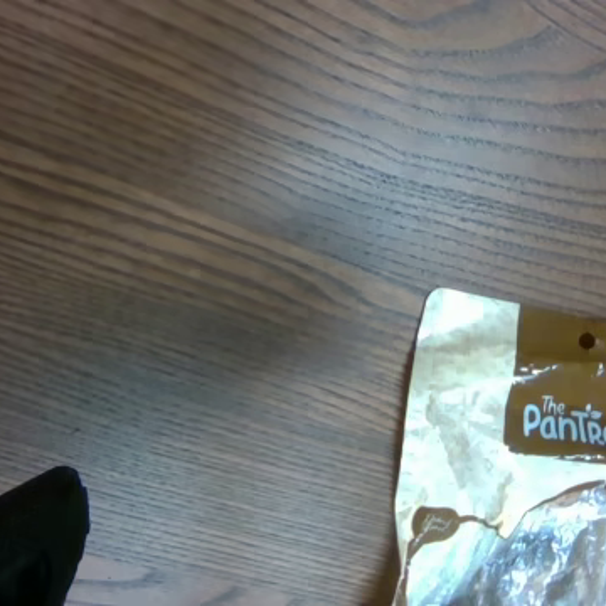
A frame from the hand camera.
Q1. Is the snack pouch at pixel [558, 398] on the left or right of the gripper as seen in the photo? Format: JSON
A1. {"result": "right"}

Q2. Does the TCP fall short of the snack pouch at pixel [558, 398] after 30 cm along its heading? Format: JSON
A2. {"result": false}

